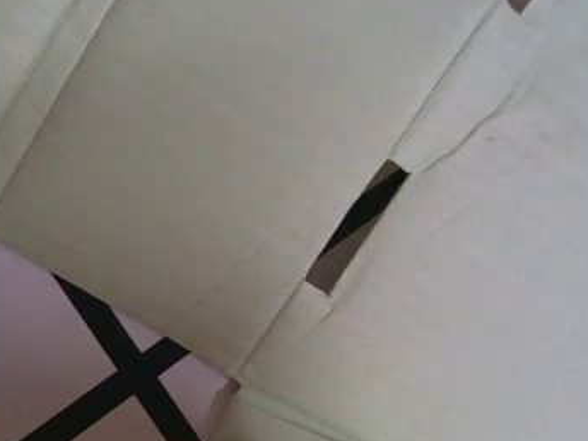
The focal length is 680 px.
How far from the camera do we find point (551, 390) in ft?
0.378

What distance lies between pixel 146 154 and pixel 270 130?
0.71 inches

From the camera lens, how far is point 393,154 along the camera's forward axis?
10.5cm

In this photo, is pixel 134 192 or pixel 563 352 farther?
pixel 563 352

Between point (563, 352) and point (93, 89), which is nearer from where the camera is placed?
point (93, 89)

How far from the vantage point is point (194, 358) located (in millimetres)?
94

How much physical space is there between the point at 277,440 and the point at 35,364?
36 mm

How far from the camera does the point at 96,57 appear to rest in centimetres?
8.9

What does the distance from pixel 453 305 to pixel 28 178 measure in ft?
0.216

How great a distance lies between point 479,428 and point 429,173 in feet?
0.137

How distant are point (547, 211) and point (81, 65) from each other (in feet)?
0.254

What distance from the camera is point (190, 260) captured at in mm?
93

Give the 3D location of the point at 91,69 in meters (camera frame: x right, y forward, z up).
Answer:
(-0.027, 0.089, 0.020)

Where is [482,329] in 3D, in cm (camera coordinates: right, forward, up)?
(3.0, 11.0, -1.7)

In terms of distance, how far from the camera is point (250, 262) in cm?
9.5

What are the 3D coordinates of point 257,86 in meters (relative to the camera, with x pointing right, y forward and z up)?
(-0.005, 0.096, 0.019)

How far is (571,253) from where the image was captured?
117 millimetres

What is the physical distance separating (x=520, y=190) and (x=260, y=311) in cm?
4.9

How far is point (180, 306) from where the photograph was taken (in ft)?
0.306

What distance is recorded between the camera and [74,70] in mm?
88
